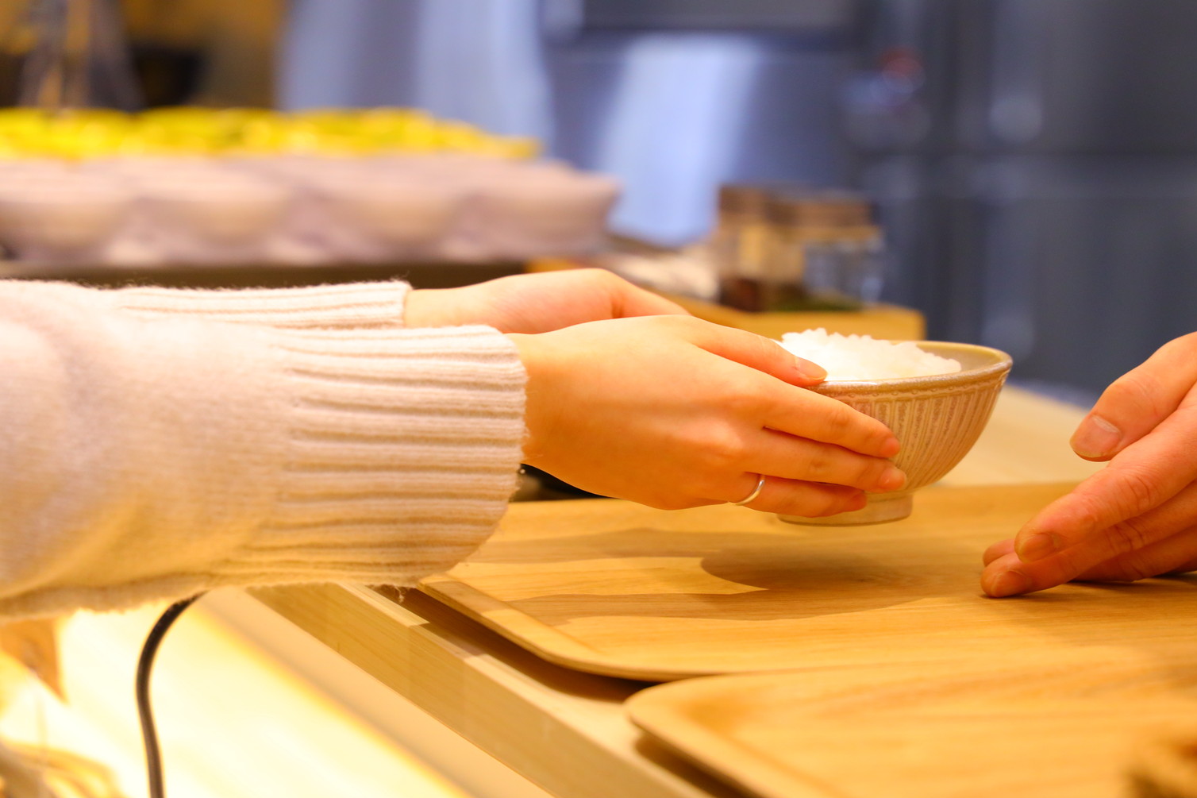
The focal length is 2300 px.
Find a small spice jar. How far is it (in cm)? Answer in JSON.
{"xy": [741, 244], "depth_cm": 140.7}
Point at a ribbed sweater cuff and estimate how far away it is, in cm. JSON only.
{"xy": [387, 453], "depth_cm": 71.9}
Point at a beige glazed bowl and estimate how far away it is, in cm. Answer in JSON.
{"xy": [922, 423], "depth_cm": 78.8}
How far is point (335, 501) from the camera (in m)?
0.714
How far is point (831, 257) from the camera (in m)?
1.396
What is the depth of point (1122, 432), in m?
0.790
